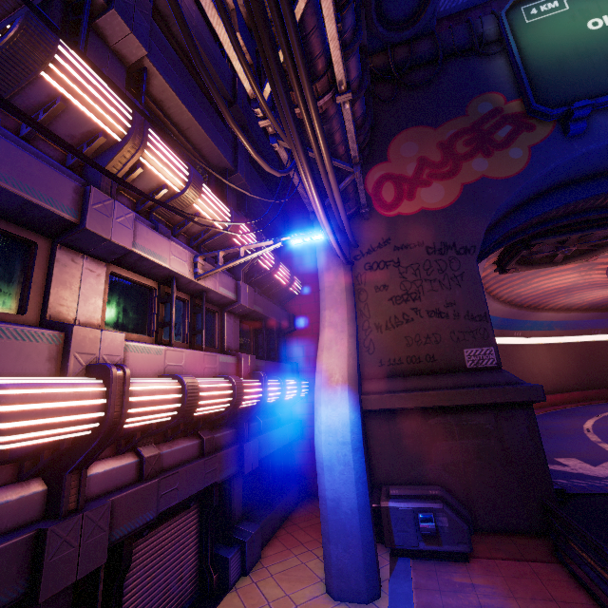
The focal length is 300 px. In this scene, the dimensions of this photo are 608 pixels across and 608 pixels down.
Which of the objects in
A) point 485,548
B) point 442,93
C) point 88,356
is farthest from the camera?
point 442,93

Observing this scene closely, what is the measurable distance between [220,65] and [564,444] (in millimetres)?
26743

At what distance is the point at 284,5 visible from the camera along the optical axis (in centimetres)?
444

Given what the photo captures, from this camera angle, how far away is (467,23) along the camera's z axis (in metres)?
12.8

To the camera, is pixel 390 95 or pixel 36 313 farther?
pixel 390 95

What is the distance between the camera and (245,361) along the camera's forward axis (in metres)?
8.99

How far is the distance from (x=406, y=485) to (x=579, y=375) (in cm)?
4635

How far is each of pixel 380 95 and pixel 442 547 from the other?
1654cm

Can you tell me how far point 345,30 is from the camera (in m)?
8.18

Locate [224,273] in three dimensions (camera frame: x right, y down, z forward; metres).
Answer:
(-2.45, -0.95, 9.40)

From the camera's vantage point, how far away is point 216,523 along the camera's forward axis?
7664mm

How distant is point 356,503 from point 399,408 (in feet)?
12.5

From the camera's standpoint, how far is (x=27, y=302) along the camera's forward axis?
14.2 feet

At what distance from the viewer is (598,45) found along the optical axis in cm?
1079

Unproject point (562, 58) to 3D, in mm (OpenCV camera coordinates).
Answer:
(9407, -8924, 11047)

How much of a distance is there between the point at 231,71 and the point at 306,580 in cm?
1731

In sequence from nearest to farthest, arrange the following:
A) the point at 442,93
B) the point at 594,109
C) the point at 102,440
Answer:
the point at 102,440
the point at 594,109
the point at 442,93

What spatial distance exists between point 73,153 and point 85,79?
12.4 feet

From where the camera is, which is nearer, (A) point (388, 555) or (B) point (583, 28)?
(A) point (388, 555)

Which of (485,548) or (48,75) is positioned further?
(485,548)

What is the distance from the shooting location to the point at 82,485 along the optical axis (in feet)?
13.7

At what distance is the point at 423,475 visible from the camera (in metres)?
9.45

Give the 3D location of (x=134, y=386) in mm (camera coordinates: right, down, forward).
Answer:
(-2567, 1244, 4602)
